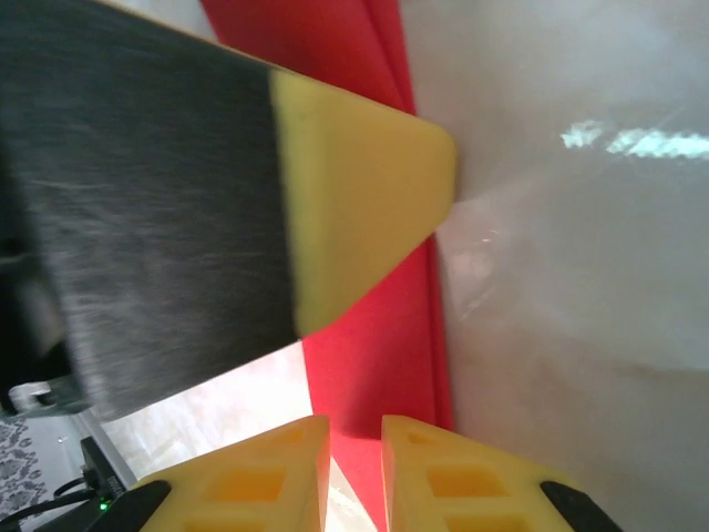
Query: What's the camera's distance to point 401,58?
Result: approximately 3.2 inches
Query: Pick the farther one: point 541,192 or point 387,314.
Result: point 387,314
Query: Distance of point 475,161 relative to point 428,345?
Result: approximately 1.5 inches
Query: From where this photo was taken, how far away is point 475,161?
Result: approximately 3.1 inches
